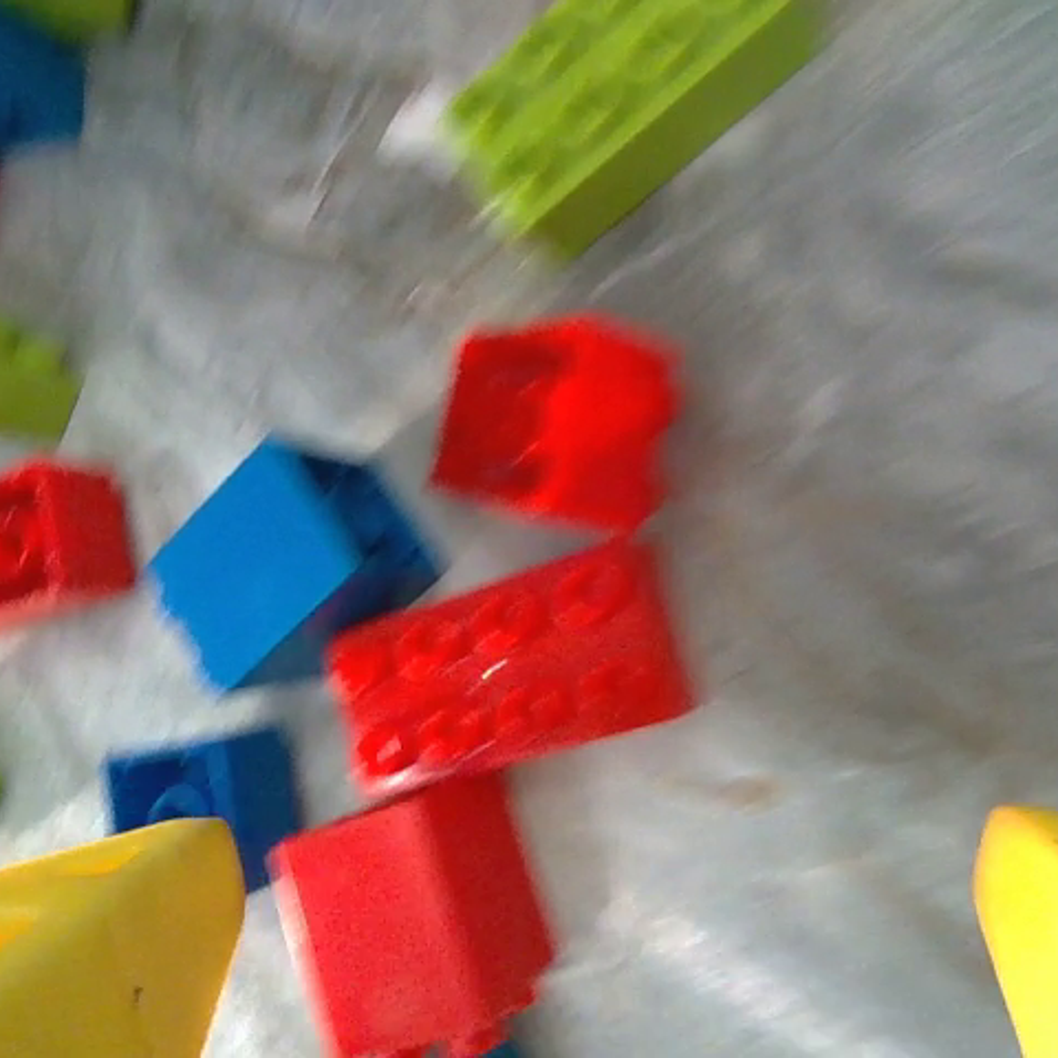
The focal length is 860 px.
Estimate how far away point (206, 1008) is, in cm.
8.7
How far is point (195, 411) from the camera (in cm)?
20.4
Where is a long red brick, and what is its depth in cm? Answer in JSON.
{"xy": [510, 662], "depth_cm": 14.9}
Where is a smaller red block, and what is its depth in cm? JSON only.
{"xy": [411, 915], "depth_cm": 14.3}
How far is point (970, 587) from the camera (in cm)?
14.4
